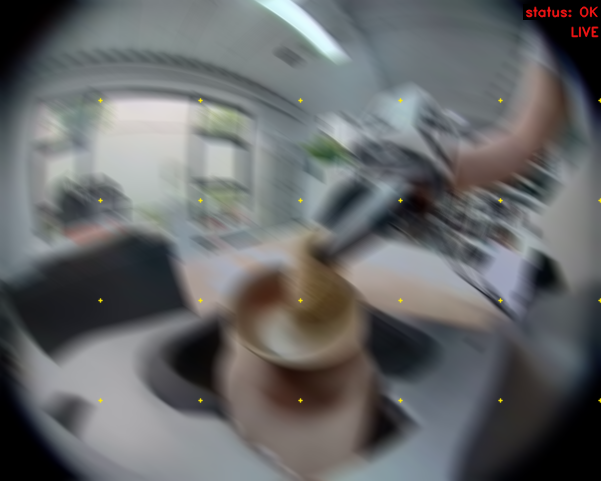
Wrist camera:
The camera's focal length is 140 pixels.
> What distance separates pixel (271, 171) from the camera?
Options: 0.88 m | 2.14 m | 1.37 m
2.14 m
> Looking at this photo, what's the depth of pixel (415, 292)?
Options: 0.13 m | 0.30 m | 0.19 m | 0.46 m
0.19 m
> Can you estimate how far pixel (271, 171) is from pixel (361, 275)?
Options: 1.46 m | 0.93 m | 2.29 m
2.29 m
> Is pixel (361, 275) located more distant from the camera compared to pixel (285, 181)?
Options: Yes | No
No
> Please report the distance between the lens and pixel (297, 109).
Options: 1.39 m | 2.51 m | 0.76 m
2.51 m
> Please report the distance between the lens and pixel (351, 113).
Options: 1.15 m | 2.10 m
2.10 m
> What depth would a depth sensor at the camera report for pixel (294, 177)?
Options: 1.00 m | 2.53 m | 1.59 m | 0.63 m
2.53 m
